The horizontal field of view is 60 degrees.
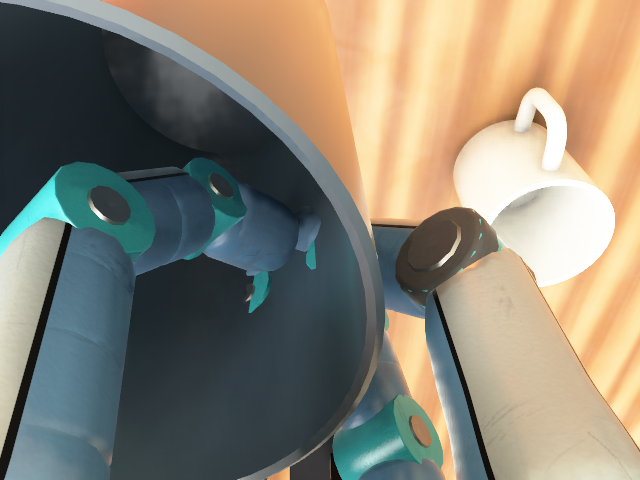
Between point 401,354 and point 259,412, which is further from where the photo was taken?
point 401,354

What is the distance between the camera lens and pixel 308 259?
10.4 cm

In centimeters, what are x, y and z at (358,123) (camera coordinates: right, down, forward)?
(2.9, -8.7, 41.1)

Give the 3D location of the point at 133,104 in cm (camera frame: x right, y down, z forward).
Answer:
(-5.3, -3.9, 15.8)

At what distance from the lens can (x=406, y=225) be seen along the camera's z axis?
0.088 m

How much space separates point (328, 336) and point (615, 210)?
45.2cm

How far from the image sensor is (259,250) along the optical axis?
0.346 feet

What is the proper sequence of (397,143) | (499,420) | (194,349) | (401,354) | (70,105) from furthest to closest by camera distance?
(401,354), (397,143), (70,105), (194,349), (499,420)

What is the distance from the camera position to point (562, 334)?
62mm

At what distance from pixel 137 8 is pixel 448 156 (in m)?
0.403

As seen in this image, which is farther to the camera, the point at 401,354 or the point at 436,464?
the point at 401,354

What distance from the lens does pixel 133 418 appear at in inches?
3.68

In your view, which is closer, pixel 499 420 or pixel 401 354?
pixel 499 420

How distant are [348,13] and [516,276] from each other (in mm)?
334

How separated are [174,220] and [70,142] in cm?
6.3

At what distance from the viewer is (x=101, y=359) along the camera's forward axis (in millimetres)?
56

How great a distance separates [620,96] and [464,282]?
404mm

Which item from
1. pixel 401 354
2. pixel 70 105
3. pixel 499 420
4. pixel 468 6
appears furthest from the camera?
pixel 401 354

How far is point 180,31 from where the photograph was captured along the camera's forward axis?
1.78 inches

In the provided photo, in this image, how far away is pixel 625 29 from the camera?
1.224 ft

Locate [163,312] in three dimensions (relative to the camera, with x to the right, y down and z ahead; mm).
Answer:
(-32, 15, 113)

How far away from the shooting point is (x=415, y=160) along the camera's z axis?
1.411 ft

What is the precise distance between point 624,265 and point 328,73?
1.636 ft
